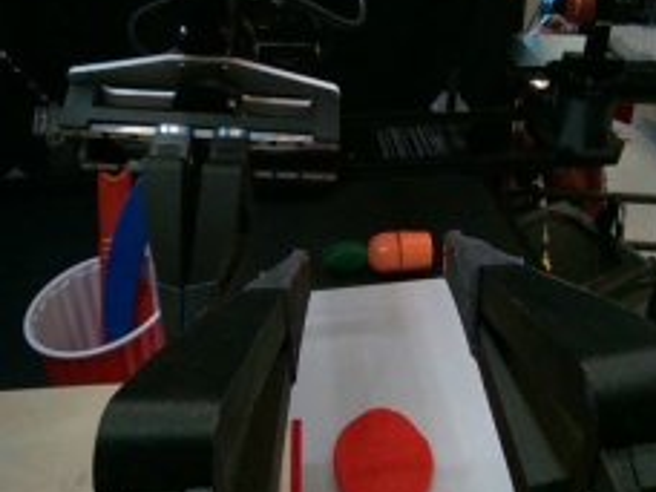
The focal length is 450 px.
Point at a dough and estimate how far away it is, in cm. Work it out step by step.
Pixel: (381, 461)
Endpoints: (335, 467), (433, 467)
Span in pixels = 433 − 335 = 98 px
Physical span ≈ 7.6 cm
Depth = focal length × physical span ÷ span in pixels = 450 × 7.6 ÷ 98 = 34.9 cm
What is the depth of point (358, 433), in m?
0.365
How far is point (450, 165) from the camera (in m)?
0.736
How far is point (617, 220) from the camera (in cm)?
104.0
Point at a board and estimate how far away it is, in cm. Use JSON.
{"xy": [433, 381], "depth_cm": 41.8}
